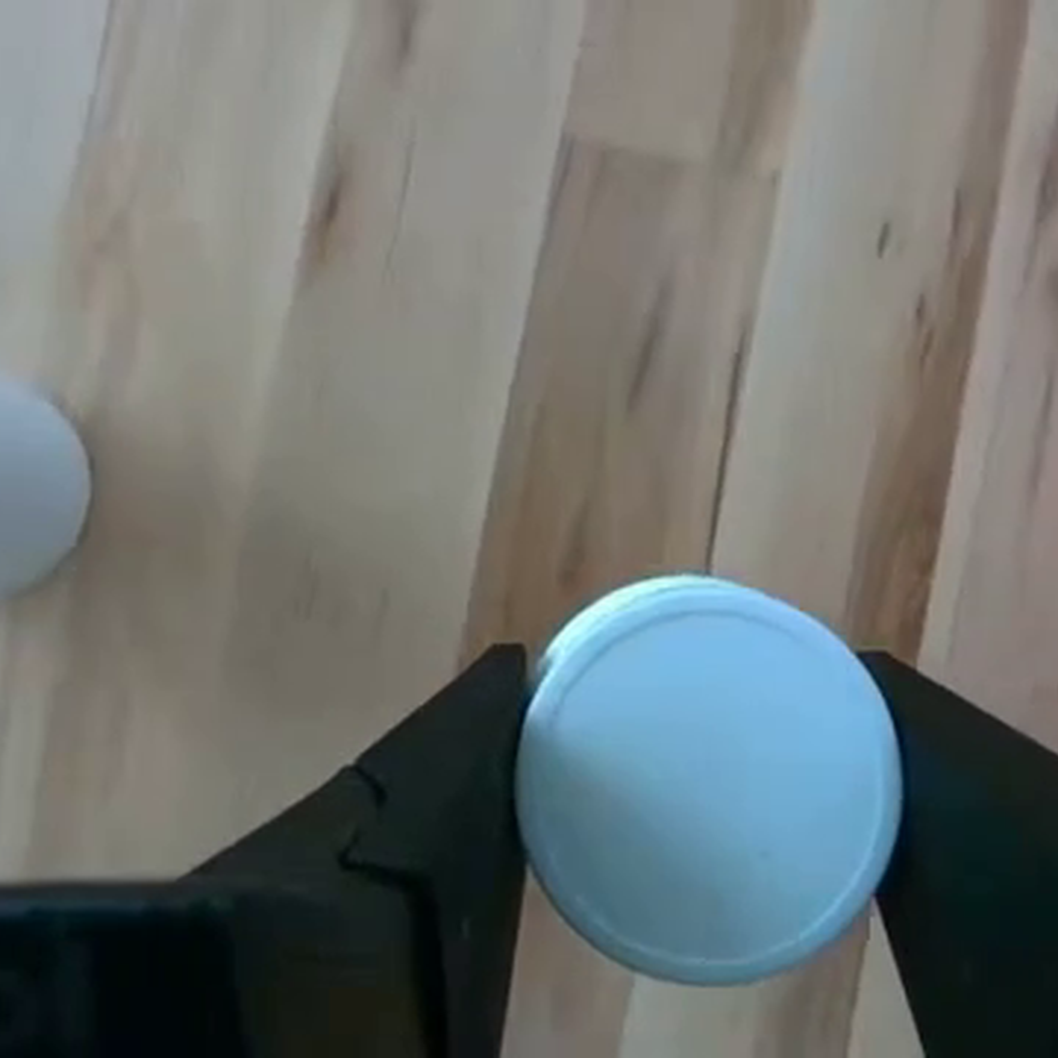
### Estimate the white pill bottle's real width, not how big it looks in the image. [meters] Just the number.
0.034

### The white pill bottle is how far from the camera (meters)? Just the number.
0.084

